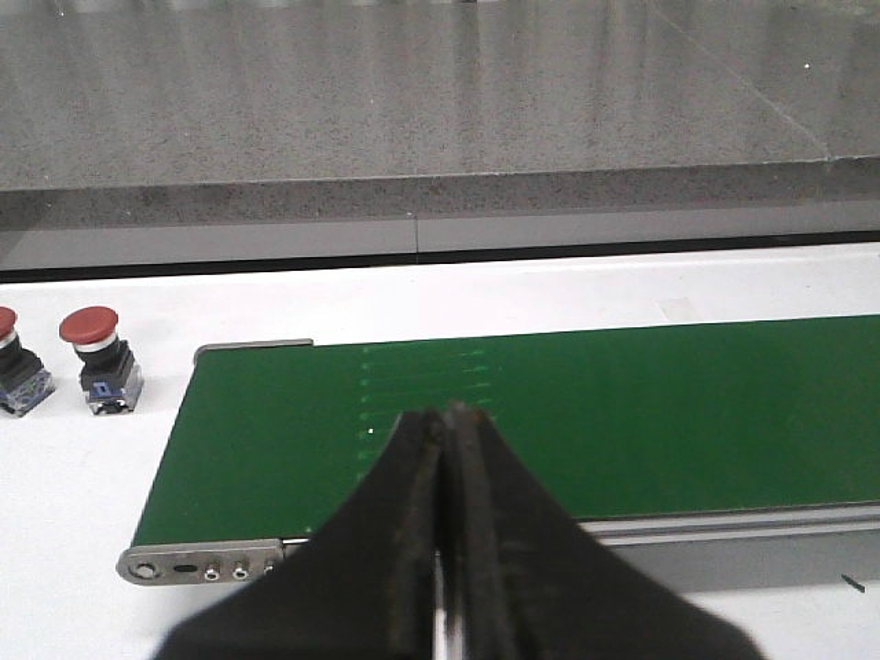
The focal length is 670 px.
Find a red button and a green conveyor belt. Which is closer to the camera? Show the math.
Red button: at (92, 323), depth ≈ 47.5 cm
Green conveyor belt: at (725, 415), depth ≈ 39.9 cm
Compare the depths: 39.9 < 47.5
Closer: green conveyor belt
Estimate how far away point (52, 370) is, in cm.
54.9
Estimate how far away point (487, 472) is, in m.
0.093
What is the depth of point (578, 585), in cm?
6.7
